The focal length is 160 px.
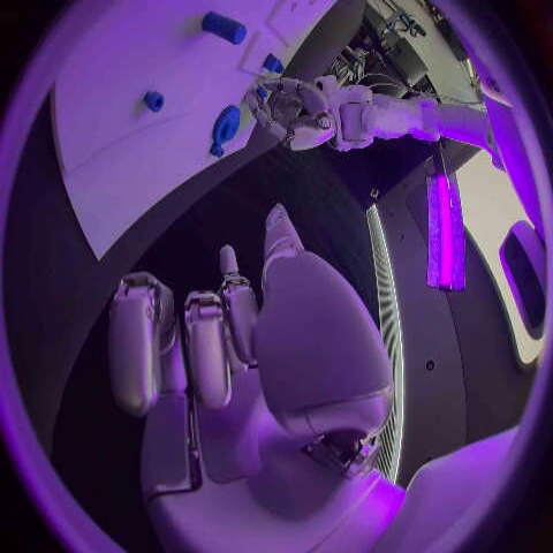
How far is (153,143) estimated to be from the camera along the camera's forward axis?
116mm

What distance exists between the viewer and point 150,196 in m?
0.167

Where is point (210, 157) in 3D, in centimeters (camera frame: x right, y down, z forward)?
(-12.2, -18.4, 25.5)

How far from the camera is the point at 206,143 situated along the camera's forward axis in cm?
21.3

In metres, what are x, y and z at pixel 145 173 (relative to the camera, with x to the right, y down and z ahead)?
(-0.152, -0.098, 0.133)

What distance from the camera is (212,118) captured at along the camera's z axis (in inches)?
7.01

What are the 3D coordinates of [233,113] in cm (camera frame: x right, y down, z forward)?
(-6.6, -21.7, 20.1)

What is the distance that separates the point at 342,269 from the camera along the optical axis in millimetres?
1352

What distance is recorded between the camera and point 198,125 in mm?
165

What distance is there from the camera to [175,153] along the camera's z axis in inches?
6.47

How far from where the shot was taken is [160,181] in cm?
17.1

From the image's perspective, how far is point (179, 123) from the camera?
132mm
